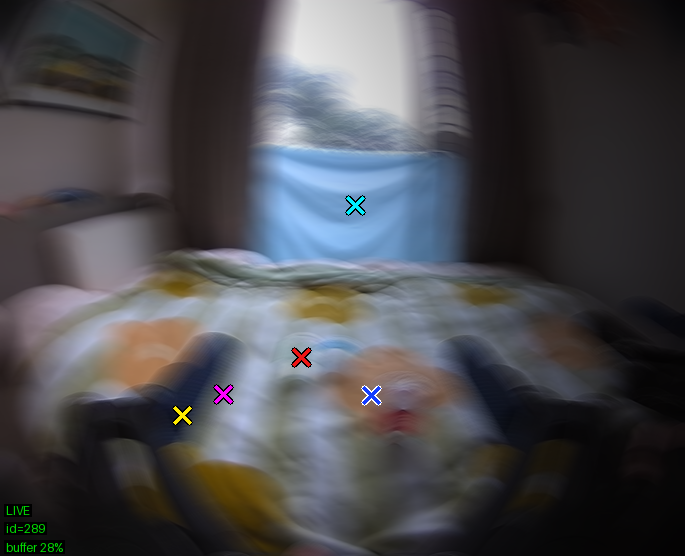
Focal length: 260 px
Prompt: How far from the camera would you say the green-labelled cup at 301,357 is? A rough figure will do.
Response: Somewhere near 51 cm.

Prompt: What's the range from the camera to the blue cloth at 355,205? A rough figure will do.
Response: Roughly 134 cm.

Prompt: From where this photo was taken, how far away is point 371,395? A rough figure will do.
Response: About 48 cm from the camera.

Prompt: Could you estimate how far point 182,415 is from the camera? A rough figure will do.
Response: Close to 7 cm.

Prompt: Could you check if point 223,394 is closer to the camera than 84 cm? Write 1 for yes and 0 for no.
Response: 1

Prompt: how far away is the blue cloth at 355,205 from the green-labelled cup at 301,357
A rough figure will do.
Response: The distance is about 98 cm.

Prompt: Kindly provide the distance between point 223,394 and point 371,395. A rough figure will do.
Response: That's roughly 30 cm.

